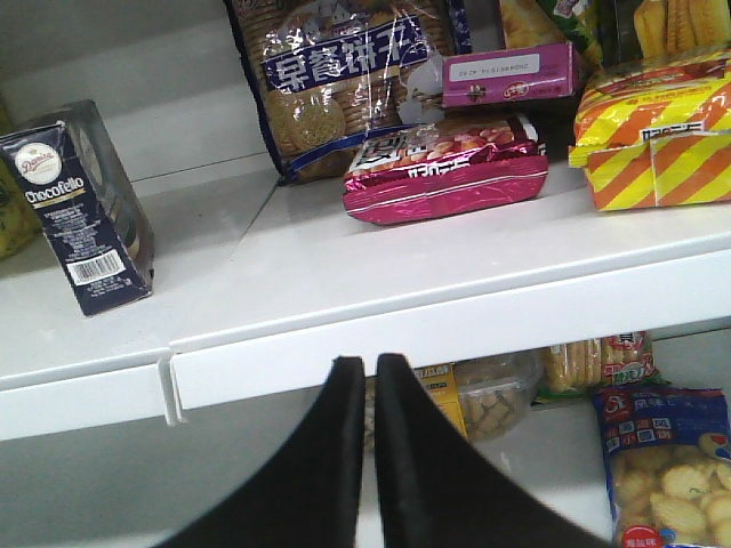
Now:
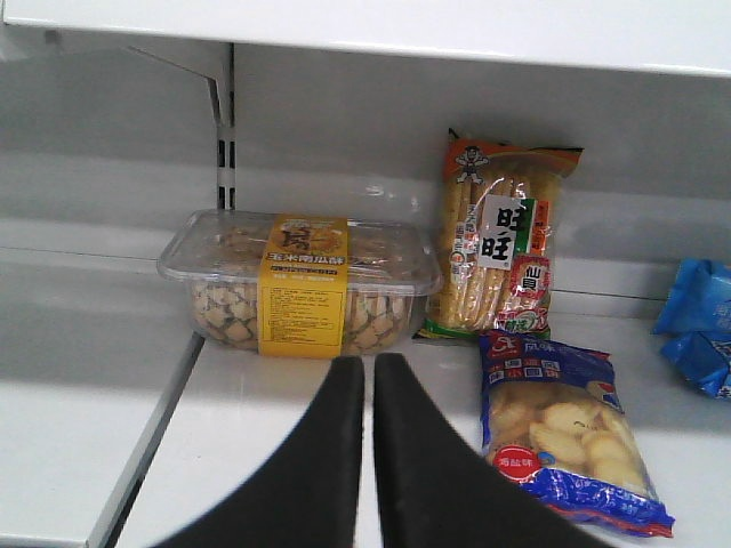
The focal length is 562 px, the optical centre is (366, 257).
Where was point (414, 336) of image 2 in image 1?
[531, 404]
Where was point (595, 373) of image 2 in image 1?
[706, 423]
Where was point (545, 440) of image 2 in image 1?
[665, 513]
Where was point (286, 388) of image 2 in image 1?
hidden
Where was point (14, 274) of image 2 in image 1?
[196, 415]
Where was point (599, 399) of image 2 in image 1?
[712, 455]
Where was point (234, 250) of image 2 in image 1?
hidden
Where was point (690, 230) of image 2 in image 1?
out of view
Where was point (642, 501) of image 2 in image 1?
out of view
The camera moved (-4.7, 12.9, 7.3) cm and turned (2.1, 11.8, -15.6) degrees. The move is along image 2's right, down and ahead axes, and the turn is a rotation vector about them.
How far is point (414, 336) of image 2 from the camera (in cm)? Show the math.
In image 1: (531, 404)
Lens distortion: small
With the camera's turn undone = (531, 404) rotated by (-2.1, -11.8, 15.6) degrees = (367, 444)
Disparity in y = 444 - 336 = 108 px
Pixels from centre = 444 - 257 = 187 px
Depth = (focal length * move down - pixels from centre * move ahead) / disparity = (562 * 12.9 - 187 * 7.3) / 108 = (7249.8 - 1365.1) / 108 = 5884.7 / 108 = 54.5 cm
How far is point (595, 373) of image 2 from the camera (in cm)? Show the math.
In image 1: (706, 423)
Lens distortion: small
With the camera's turn undone = (706, 423) rotated by (-2.1, -11.8, 15.6) degrees = (515, 495)
Disparity in y = 495 - 373 = 122 px
Pixels from centre = 495 - 257 = 238 px
Depth = (focal length * move down - pixels from centre * move ahead) / disparity = (562 * 12.9 - 238 * 7.3) / 122 = (7249.8 - 1737.4) / 122 = 5512.4 / 122 = 45.2 cm
